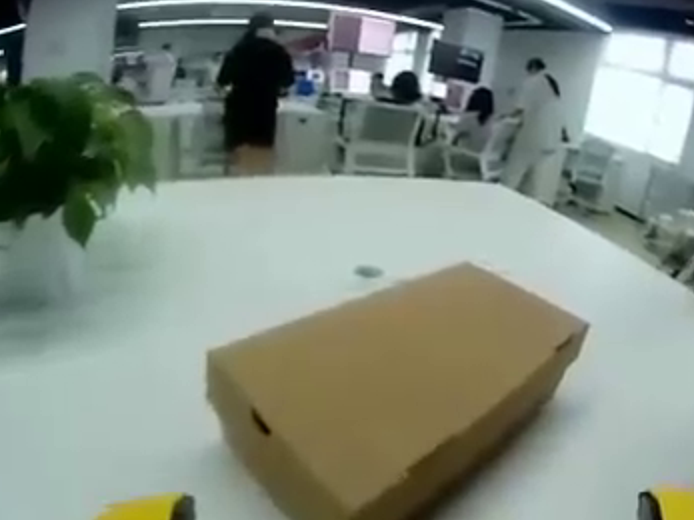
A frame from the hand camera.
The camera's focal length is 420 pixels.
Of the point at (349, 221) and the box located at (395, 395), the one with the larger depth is the point at (349, 221).
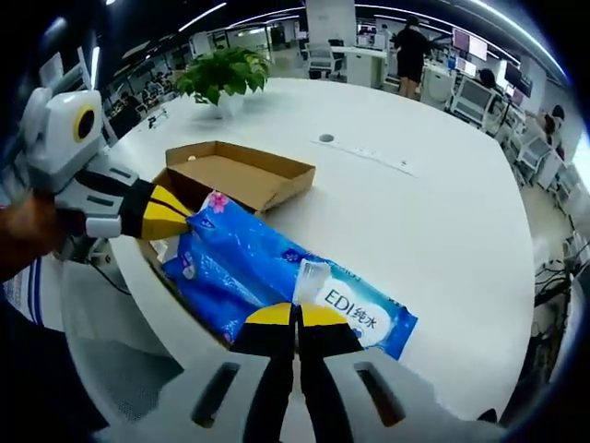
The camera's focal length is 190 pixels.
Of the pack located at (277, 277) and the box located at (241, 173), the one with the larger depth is the box.
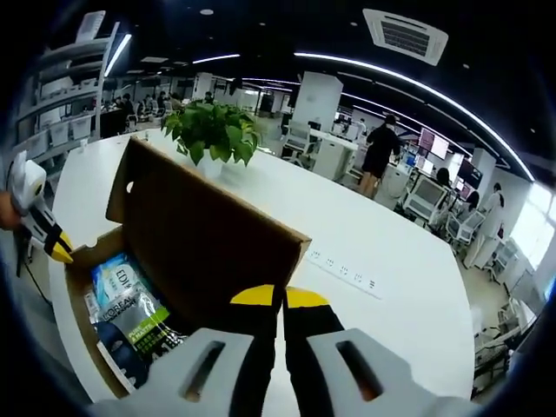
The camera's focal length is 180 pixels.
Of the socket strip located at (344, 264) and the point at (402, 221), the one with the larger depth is the point at (402, 221).
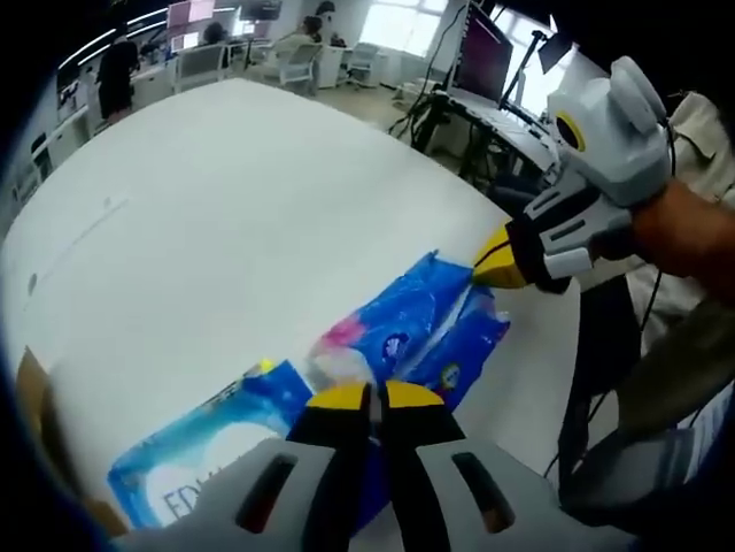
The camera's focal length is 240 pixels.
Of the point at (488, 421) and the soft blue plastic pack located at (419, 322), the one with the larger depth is the point at (488, 421).
